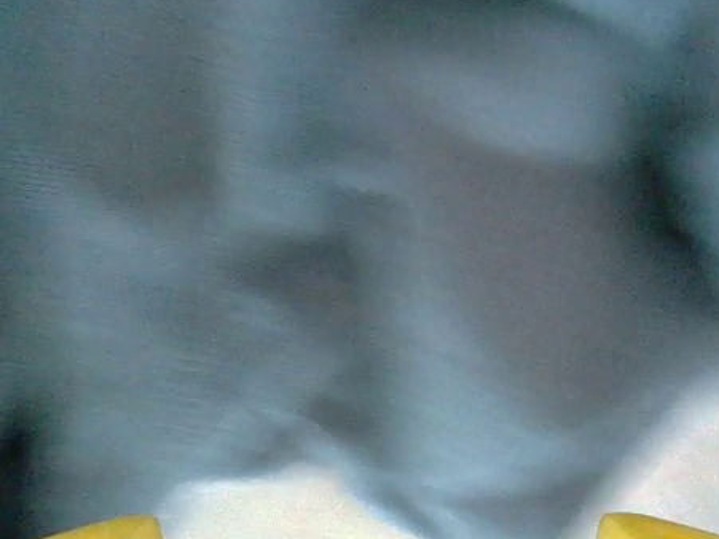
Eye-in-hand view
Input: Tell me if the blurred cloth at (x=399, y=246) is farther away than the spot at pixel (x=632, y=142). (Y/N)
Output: N
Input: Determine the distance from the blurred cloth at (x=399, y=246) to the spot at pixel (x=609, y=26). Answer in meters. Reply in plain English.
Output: From the blurred cloth at (x=399, y=246) to the spot at pixel (x=609, y=26) it is 0.092 m.
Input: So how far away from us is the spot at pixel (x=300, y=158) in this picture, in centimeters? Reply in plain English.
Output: From the lens, the spot at pixel (x=300, y=158) is about 16.2 cm away.
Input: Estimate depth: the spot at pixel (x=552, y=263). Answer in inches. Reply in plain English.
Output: Along the camera's viewing axis, the spot at pixel (x=552, y=263) is 7.6 in out.
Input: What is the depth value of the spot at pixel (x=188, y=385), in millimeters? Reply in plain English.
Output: Along the camera's viewing axis, the spot at pixel (x=188, y=385) is 155 mm out.
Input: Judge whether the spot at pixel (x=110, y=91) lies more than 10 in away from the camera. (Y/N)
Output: N
